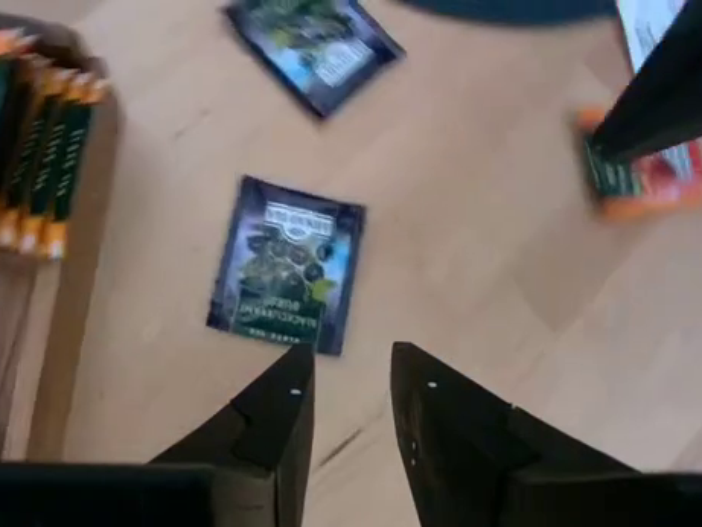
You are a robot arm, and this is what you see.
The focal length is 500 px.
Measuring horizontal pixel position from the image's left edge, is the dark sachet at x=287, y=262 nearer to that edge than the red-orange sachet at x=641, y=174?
yes
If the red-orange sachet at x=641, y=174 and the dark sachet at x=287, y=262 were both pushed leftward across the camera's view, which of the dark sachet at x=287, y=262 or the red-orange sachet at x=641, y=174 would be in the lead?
the dark sachet
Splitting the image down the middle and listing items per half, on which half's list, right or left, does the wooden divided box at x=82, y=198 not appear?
right
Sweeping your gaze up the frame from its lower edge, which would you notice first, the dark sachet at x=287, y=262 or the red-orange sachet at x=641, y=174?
the dark sachet
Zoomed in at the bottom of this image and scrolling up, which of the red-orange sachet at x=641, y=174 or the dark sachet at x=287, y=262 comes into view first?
the dark sachet
